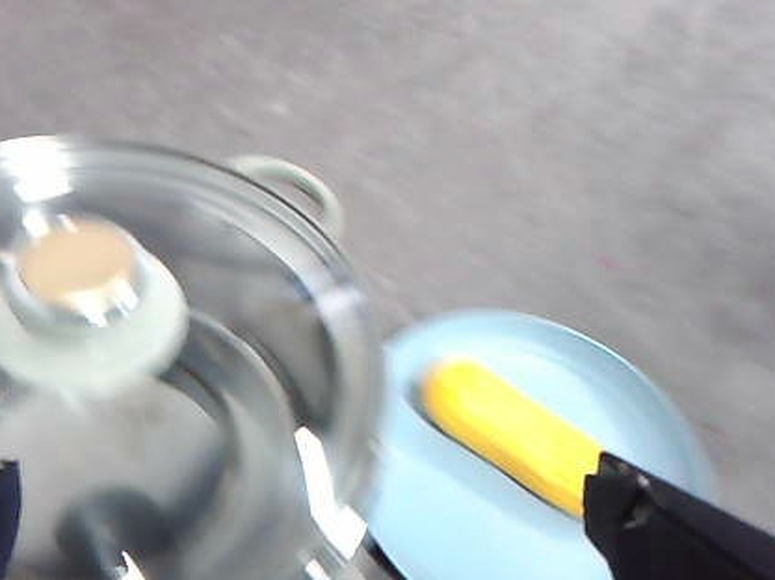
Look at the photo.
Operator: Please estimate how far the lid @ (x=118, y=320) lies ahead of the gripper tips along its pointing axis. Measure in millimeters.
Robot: 160 mm
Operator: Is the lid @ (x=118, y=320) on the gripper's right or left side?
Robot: left
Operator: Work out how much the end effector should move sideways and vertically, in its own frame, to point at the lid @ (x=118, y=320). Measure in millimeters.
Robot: 66 mm left and 34 mm down
